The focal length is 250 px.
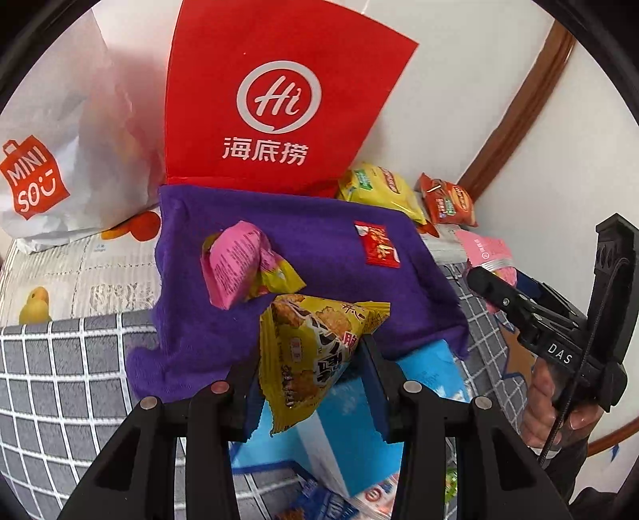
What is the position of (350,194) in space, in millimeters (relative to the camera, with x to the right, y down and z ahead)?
(52, -124, 346)

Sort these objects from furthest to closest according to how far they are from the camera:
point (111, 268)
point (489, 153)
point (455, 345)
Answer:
1. point (489, 153)
2. point (455, 345)
3. point (111, 268)

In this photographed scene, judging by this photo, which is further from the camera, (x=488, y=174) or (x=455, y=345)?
(x=488, y=174)

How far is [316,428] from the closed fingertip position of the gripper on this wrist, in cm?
7.1

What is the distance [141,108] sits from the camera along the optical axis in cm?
17.6

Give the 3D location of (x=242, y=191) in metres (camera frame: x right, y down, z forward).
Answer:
(-0.085, -0.102, 0.267)

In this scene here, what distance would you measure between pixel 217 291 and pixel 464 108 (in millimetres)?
580

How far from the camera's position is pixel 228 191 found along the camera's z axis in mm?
259

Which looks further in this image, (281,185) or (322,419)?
(281,185)

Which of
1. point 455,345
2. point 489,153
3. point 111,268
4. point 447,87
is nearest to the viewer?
point 111,268

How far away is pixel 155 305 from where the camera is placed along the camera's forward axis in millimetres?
167

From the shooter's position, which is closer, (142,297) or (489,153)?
(142,297)

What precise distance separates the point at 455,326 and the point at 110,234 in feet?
1.419

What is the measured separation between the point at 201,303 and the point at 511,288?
0.245m

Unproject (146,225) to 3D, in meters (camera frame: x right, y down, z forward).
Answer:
(-0.203, -0.064, 0.241)

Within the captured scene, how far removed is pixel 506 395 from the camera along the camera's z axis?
26.9cm

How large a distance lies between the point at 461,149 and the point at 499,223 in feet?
0.726

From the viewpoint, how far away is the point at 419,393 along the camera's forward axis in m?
0.067

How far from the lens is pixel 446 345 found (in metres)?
0.214

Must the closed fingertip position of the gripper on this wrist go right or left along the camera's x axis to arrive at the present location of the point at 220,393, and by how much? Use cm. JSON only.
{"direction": "left", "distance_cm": 3.0}

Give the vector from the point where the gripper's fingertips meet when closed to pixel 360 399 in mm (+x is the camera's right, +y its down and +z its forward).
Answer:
(32, 50, 26)

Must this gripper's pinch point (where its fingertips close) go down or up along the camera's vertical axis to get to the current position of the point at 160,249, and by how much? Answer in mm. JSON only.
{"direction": "up", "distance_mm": 62}

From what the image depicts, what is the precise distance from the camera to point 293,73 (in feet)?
0.561

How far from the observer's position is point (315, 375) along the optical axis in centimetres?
9.6

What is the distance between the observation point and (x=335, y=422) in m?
0.143

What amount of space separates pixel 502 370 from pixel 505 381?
0.021 m

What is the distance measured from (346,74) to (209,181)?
0.623ft
